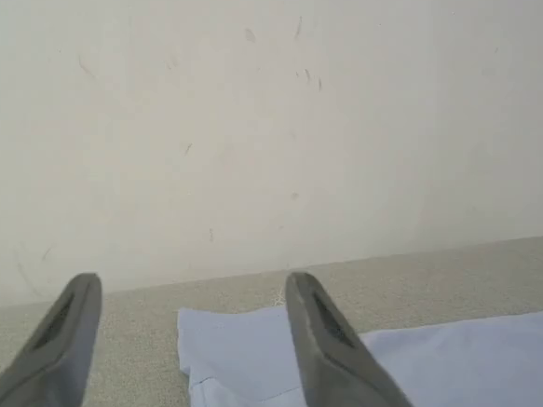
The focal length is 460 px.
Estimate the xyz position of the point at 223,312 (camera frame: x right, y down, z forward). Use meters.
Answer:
(-0.045, 0.103, 0.429)

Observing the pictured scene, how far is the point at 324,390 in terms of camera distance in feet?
0.260

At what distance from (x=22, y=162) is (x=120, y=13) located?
205 millimetres

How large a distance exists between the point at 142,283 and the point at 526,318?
1.481 feet

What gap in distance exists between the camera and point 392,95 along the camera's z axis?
2.129 feet

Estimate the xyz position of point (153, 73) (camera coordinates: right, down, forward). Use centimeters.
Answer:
(-13.7, -15.1, 52.4)

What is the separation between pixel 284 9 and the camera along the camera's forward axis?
550mm

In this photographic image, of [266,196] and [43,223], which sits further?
[266,196]

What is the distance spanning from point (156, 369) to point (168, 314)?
0.263 feet

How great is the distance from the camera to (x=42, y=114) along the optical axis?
497mm

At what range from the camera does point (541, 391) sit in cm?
34.1

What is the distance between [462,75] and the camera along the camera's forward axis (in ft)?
2.214

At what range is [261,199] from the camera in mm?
645

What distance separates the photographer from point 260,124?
0.597 m

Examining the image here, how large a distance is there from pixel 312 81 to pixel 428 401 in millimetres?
401

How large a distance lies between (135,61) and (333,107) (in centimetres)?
26.1

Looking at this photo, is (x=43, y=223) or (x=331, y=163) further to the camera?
(x=331, y=163)

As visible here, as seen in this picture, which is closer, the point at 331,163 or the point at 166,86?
the point at 166,86

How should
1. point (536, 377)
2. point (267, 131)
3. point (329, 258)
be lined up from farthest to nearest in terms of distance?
1. point (329, 258)
2. point (267, 131)
3. point (536, 377)

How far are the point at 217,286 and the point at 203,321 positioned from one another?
2.68 inches

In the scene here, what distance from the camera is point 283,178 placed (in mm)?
643

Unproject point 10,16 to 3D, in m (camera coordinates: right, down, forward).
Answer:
(-0.269, -0.195, 0.449)

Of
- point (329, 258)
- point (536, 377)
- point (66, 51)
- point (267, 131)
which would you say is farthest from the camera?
point (329, 258)
